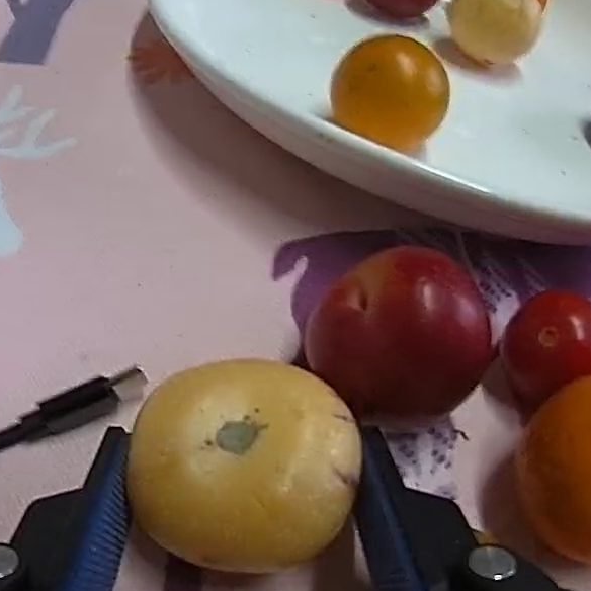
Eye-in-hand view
The large yellow fruit at [247, 454] is approximately 4.0 centimeters in width.
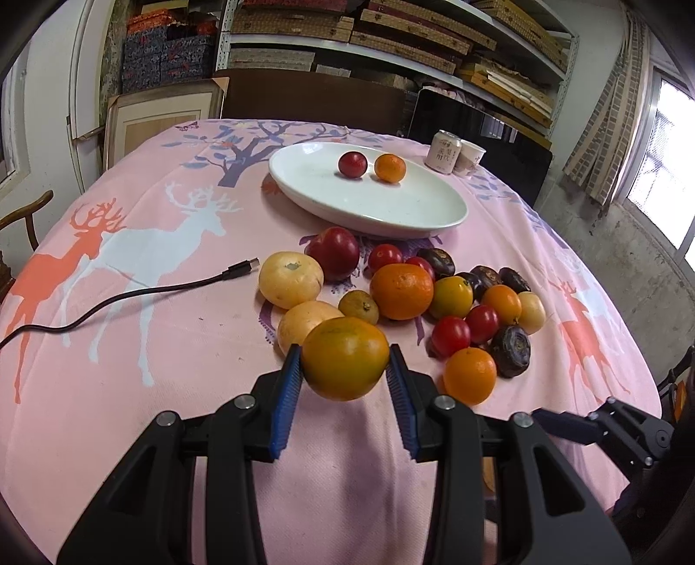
The small orange at [402, 289] is approximately 4.5 centimeters in width.
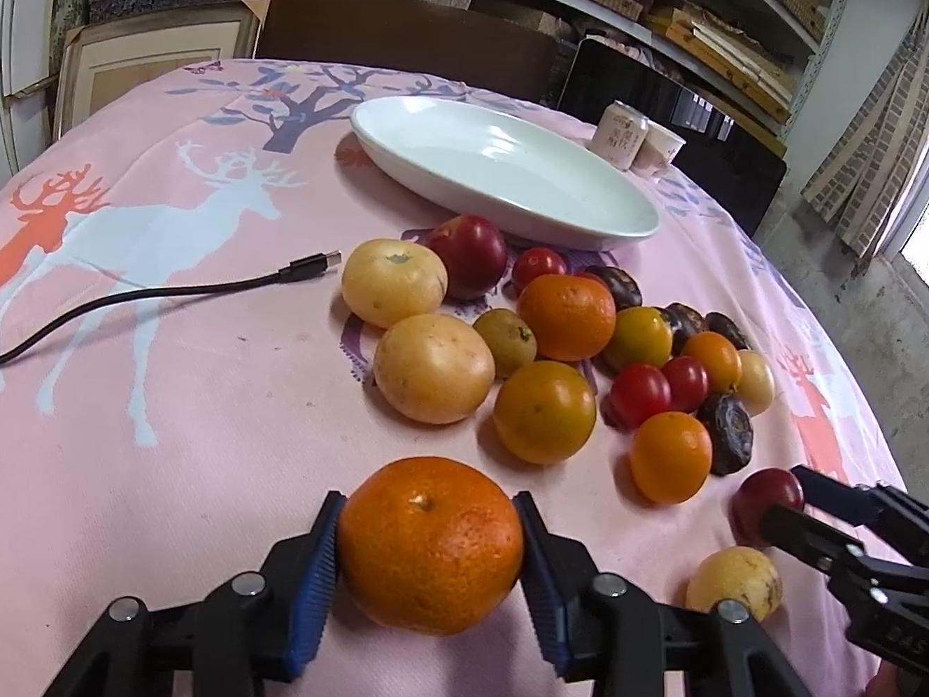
The large orange at [427, 534] is approximately 4.5 centimeters in width.
